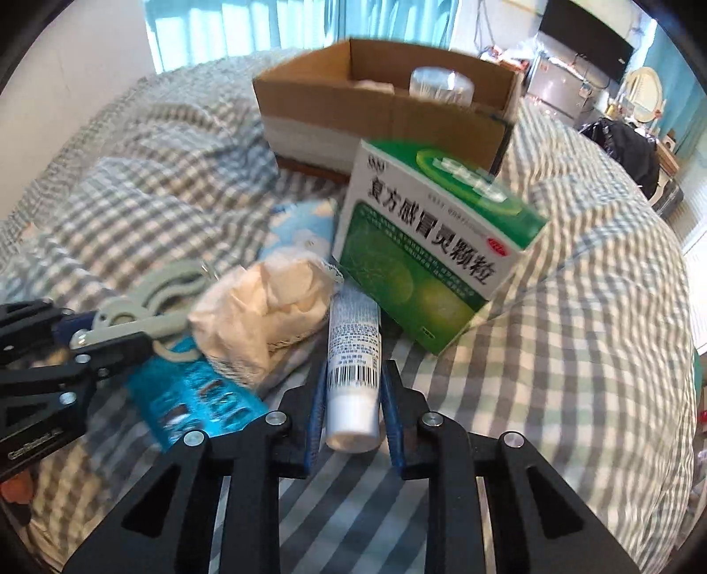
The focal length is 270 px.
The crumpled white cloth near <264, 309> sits 15 centimetres from the camera.
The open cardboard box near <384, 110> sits 15 centimetres from the camera.
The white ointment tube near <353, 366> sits 11 centimetres from the camera.
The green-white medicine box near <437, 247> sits 11 centimetres from the camera.
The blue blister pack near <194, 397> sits 14 centimetres from the camera.
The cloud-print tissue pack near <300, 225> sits 19 centimetres from the camera.
